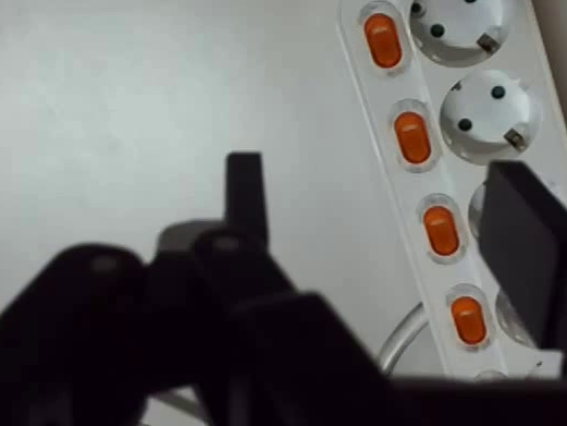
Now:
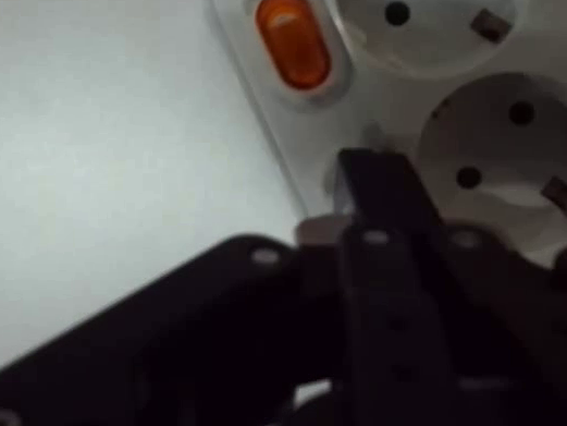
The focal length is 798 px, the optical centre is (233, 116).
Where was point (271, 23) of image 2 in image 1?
[373, 31]
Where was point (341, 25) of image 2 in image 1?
[410, 36]
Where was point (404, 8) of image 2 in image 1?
[441, 28]
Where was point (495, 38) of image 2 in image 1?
[489, 50]
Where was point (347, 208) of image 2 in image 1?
on the gripper
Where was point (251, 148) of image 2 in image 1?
[336, 98]
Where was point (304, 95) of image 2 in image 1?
[384, 70]
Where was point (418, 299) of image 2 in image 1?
on the gripper
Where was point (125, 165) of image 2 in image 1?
[258, 100]
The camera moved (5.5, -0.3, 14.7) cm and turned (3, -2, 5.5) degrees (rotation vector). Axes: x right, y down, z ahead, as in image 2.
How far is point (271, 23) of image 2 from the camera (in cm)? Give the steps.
In image 1: (373, 31)
Lens distortion: small
With the camera's turn undone = (373, 31) rotated by (-3, 2, -5.5) degrees = (394, 58)
Disparity in x = 394 - 271 = 123 px
Pixels from centre = 394 - 233 = 161 px
Depth = (focal length · move right - pixels from centre · move ahead) / disparity = (798 · 5.5 - 161 · 14.7) / 123 = (4389 - 2366.7) / 123 = 2022.3 / 123 = 16.4 cm
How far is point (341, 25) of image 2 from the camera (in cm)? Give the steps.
In image 1: (410, 36)
Lens distortion: small
With the camera's turn undone = (410, 36) rotated by (-3, 2, -5.5) degrees = (432, 60)
Disparity in x = 432 - 341 = 91 px
Pixels from centre = 432 - 233 = 199 px
Depth = (focal length · move right - pixels from centre · move ahead) / disparity = (798 · 5.5 - 199 · 14.7) / 91 = (4389 - 2925.3) / 91 = 1463.7 / 91 = 16.1 cm
